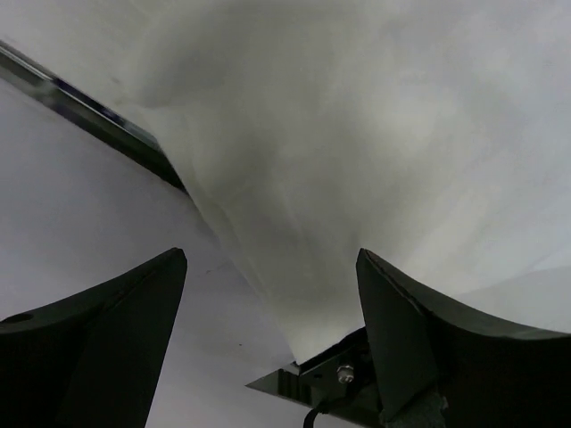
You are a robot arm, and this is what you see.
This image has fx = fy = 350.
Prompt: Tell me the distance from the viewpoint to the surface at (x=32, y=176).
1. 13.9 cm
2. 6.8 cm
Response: 1. 13.9 cm

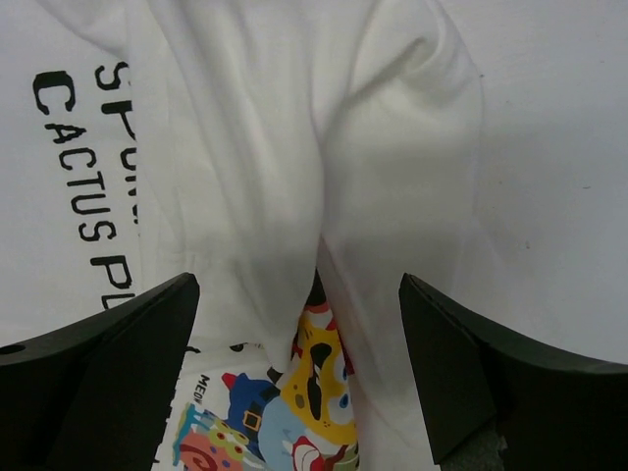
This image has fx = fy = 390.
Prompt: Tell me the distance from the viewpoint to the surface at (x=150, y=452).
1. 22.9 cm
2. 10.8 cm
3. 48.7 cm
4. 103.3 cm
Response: 2. 10.8 cm

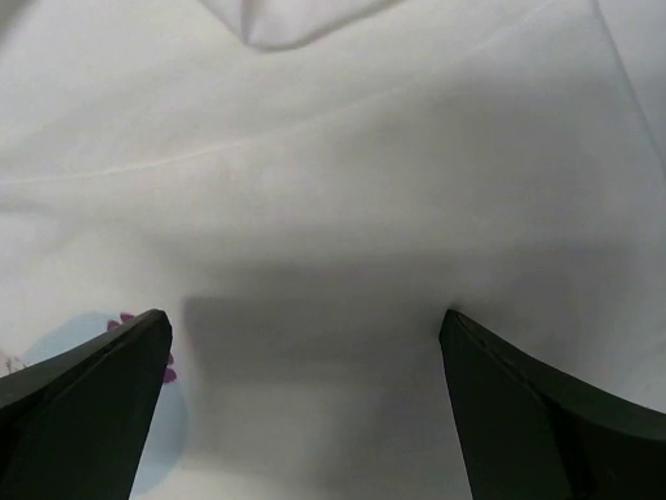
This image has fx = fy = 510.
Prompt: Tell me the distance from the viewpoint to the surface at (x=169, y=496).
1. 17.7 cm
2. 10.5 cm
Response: 1. 17.7 cm

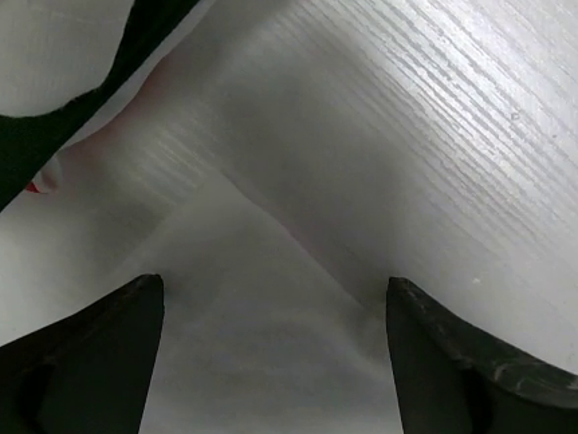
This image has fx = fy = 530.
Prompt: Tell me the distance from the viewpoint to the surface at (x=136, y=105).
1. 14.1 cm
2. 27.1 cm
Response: 1. 14.1 cm

